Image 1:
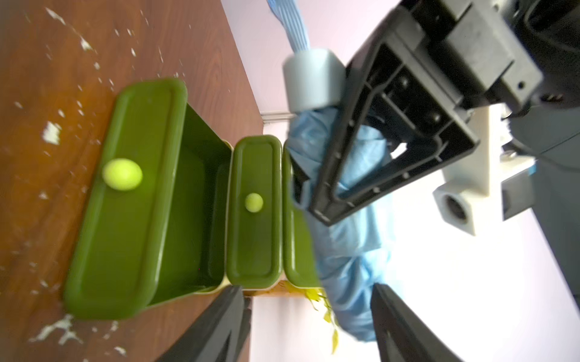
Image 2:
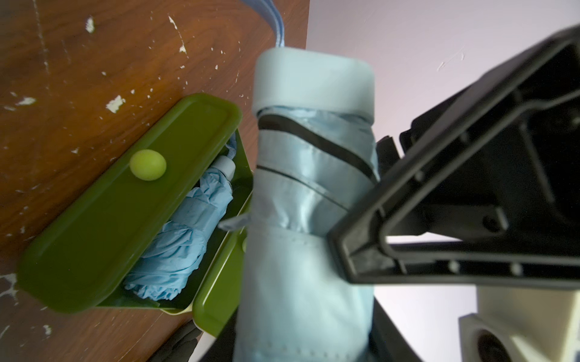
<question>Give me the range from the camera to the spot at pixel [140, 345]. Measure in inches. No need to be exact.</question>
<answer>Approx. 12 inches.</answer>
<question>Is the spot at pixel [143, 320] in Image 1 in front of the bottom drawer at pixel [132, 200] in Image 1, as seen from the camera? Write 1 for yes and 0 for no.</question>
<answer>0</answer>
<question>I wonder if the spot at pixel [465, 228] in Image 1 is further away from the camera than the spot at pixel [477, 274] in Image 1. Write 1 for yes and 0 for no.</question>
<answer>0</answer>
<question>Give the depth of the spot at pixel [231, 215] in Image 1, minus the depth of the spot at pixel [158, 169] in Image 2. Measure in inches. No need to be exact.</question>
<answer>5 inches.</answer>
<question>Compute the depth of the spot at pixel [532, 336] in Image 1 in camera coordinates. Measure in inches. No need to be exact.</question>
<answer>Approx. 21 inches.</answer>
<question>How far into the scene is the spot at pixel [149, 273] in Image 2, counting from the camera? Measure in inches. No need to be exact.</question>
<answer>Approx. 8 inches.</answer>
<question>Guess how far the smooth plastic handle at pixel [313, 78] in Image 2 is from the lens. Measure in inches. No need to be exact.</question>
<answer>Approx. 3 inches.</answer>
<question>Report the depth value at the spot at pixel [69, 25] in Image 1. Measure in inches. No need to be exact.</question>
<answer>Approx. 7 inches.</answer>
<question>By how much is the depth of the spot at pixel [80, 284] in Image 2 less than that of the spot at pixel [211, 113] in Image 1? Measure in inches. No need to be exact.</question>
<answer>12 inches.</answer>
